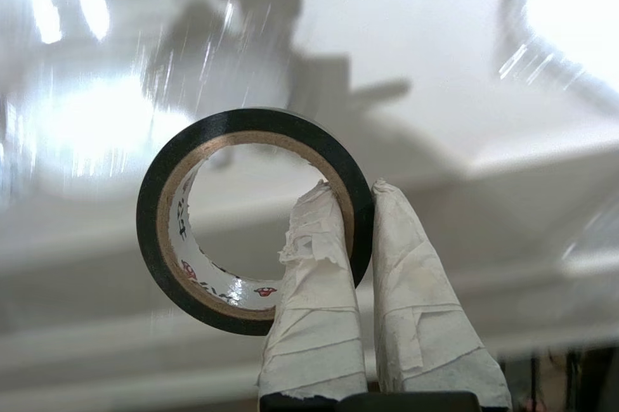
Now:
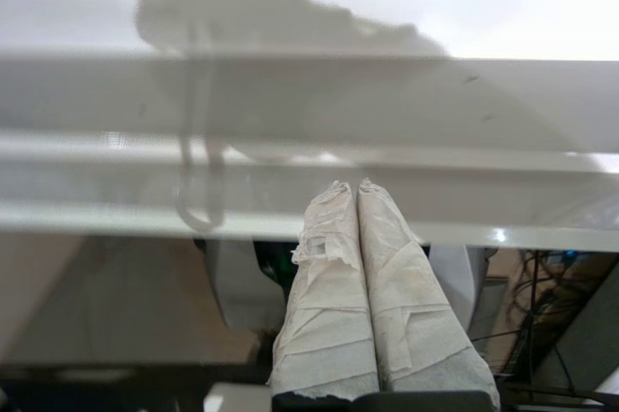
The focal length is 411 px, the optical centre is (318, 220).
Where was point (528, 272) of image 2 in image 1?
hidden
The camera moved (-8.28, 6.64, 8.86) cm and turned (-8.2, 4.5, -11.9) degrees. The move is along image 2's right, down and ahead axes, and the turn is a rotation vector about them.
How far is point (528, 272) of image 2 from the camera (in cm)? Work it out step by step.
Match in image 1: hidden, so can't triangulate
Depth ≈ 112.2 cm
